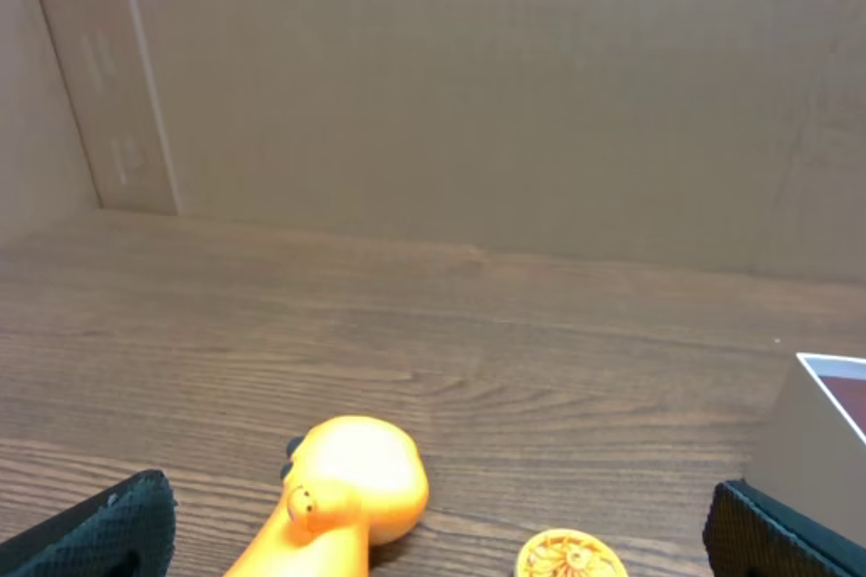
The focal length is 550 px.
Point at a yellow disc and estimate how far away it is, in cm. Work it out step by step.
Location: (568, 567)
Edges: (515, 568), (623, 568)
Size in pixels = 623 − 515 = 108 px
Physical size ≈ 4.9 cm
Distance = focal length × physical size / size in pixels = 550 × 4.9 / 108 = 25.0 cm
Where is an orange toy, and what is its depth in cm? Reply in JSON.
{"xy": [353, 496], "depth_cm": 23.1}
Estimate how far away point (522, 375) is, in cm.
41.3
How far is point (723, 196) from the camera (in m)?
0.550
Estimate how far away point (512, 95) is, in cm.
53.3
